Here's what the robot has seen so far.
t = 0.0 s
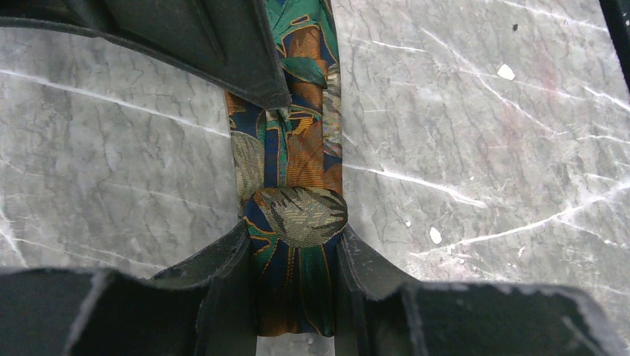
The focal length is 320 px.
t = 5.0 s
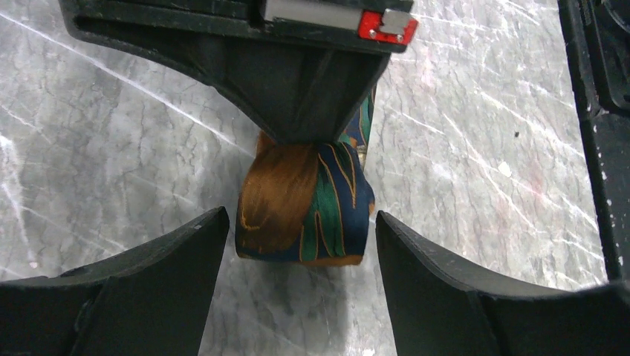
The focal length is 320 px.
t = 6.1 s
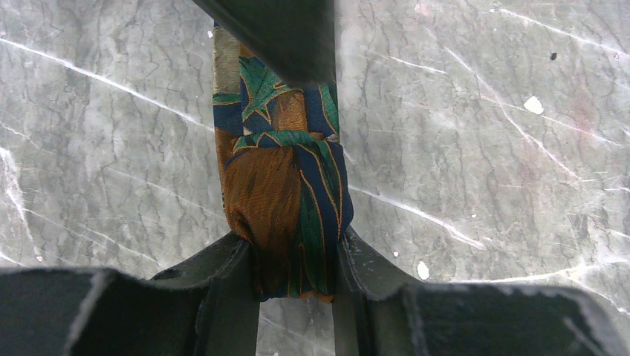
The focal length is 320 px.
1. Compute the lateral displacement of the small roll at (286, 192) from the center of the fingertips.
left: 0.4 centimetres
